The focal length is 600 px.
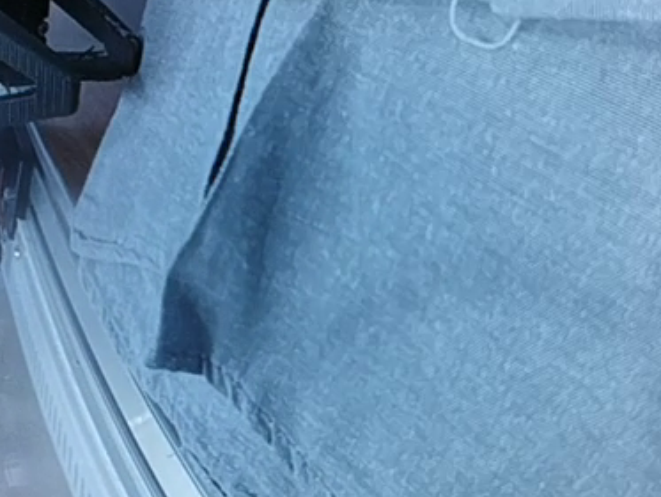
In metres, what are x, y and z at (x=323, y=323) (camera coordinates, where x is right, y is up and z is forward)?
(-0.001, -0.015, 0.117)

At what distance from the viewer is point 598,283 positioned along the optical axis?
7.2 centimetres

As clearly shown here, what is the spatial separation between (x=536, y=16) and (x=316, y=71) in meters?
0.055

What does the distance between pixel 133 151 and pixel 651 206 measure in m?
0.176

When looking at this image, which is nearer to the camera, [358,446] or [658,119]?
[658,119]

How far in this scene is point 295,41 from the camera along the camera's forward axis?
4.91 inches

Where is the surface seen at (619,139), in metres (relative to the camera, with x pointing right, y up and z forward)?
(0.037, 0.015, 0.071)

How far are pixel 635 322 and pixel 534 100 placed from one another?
35 mm

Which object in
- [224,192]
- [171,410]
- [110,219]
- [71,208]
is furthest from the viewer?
[71,208]

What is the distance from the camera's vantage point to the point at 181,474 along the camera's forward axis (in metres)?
0.176

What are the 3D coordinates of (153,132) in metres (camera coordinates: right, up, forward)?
(-0.059, 0.038, 0.192)

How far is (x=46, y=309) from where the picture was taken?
31.6 cm

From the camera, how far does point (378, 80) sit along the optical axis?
108 mm

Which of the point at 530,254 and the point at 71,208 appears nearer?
the point at 530,254

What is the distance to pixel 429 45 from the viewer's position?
0.323ft

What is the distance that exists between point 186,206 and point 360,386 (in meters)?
0.083

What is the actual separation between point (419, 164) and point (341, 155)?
0.066 ft

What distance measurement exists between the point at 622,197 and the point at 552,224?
1.1 centimetres

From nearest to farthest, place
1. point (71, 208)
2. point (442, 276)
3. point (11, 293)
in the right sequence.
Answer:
point (442, 276)
point (71, 208)
point (11, 293)

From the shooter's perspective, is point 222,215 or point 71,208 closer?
point 222,215

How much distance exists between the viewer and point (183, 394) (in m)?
0.157

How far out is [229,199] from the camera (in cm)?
13.2

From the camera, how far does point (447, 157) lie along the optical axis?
9.4 cm
